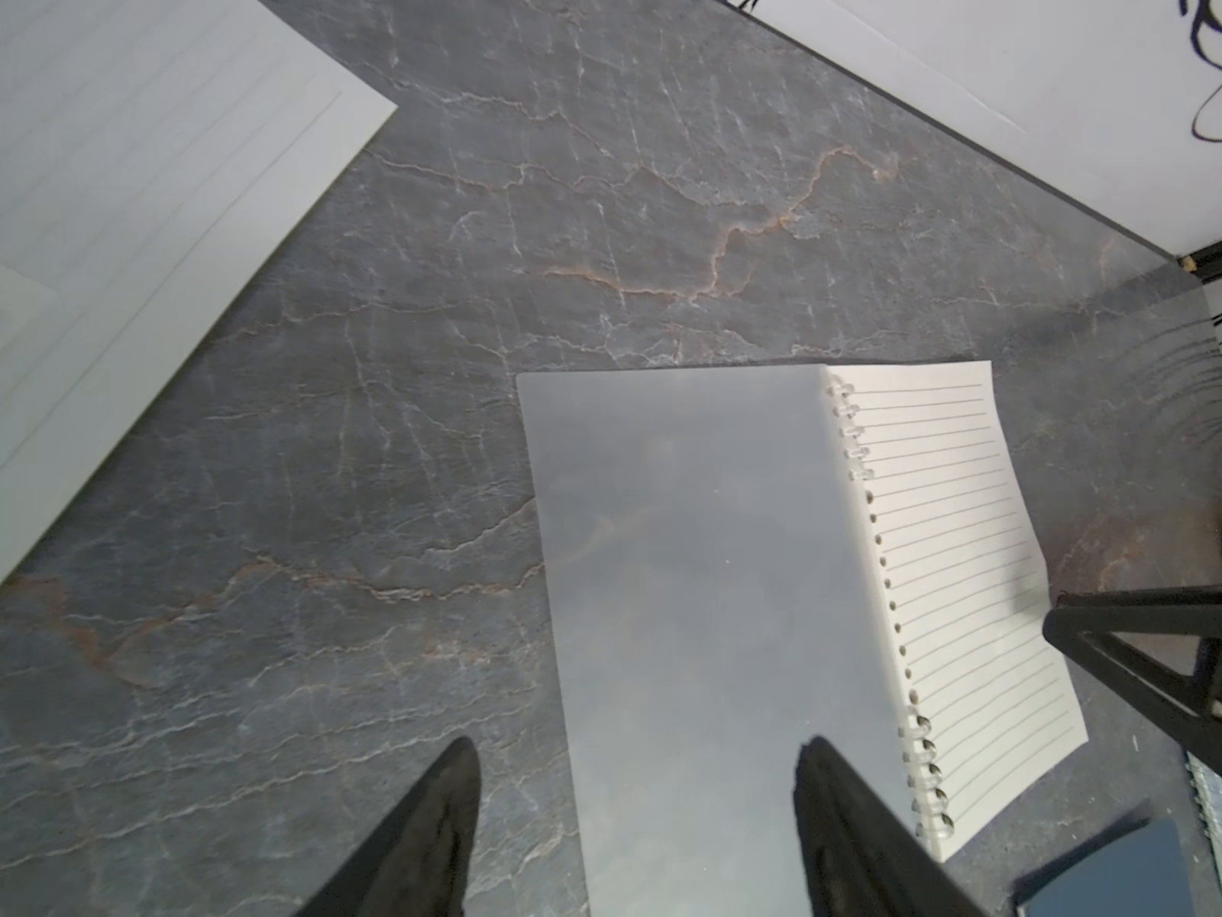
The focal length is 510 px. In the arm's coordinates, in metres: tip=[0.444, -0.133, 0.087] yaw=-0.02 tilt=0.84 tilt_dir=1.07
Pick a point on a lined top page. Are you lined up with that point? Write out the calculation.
Lined top page: at (950, 533)
Spot straight below the gripper: (528, 693)
Offset right in the picture ≈ 0.223 m
Offset up in the picture ≈ 0.060 m
Picture right, in the arm's axes = (cos(yaw), sin(yaw)) = (cos(-0.02), sin(-0.02)) = (1.000, -0.020)
Picture up, in the arm's axes = (-sin(yaw), cos(yaw)) = (0.020, 1.000)
Move = offset right × picture right + offset up × picture up = 0.223 × (1.000, -0.020) + 0.060 × (0.020, 1.000) = (0.224, 0.056) m
New position = tip + move = (0.444, -0.133) + (0.224, 0.056) = (0.668, -0.077) m
Length of the move = √(0.224² + 0.056²) = 0.231 m
Lined up (within 0.02 m)? 0.231 ≥ 0.02, so no
